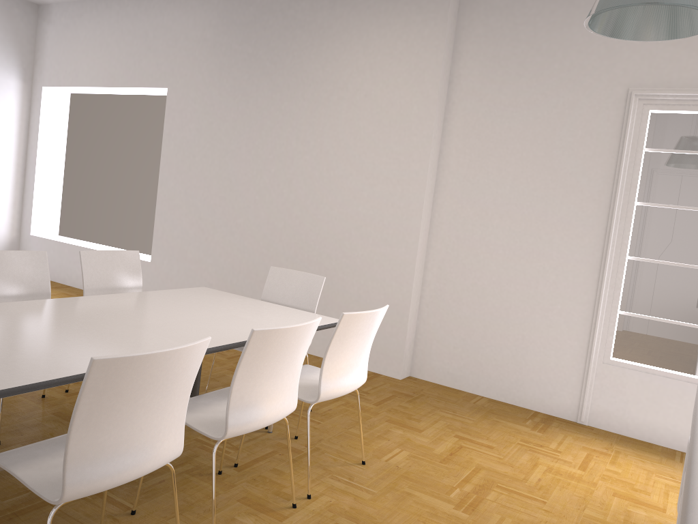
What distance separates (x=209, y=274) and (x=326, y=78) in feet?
7.68

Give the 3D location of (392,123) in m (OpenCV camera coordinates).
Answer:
(0.37, -1.09, 5.22)

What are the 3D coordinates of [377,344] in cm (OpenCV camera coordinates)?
(25, 84, 530)

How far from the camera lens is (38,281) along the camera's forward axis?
3.67 m

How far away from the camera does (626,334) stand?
4487 millimetres

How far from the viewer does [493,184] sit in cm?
495

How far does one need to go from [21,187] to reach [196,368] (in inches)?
280

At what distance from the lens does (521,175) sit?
4.83 meters

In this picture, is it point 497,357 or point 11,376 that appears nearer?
point 11,376

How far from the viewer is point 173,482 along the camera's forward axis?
2.23 meters

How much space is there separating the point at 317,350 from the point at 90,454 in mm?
3837

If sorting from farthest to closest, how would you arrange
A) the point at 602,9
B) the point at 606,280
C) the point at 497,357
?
the point at 497,357
the point at 606,280
the point at 602,9

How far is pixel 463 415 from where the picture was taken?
4466mm

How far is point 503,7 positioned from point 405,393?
3212mm

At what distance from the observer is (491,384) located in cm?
496

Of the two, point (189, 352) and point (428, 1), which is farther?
point (428, 1)

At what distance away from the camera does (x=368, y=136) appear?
210 inches

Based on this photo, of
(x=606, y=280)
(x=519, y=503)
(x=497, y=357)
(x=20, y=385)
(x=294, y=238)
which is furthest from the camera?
(x=294, y=238)

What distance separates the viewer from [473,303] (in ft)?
16.5

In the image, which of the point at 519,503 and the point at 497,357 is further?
the point at 497,357

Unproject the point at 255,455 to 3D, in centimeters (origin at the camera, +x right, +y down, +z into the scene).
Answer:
(-52, 114, 336)

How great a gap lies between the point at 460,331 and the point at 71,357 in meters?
3.42

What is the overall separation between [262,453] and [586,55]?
12.0ft
